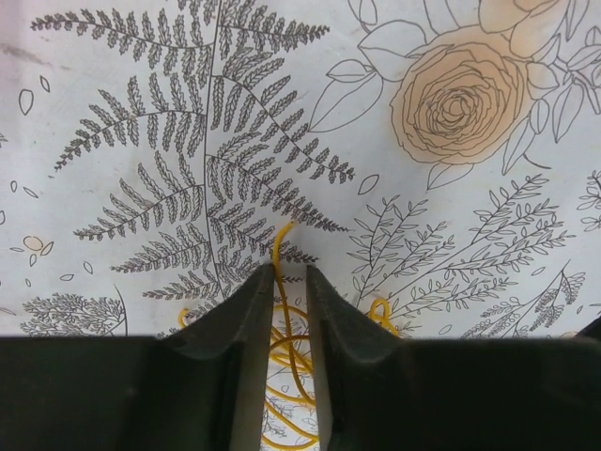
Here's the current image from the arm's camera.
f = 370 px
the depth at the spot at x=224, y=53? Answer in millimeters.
101 mm
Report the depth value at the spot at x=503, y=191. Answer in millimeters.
126 mm
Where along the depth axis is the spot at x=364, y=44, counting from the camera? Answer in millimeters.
99 mm
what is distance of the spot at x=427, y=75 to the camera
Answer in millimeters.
104 mm
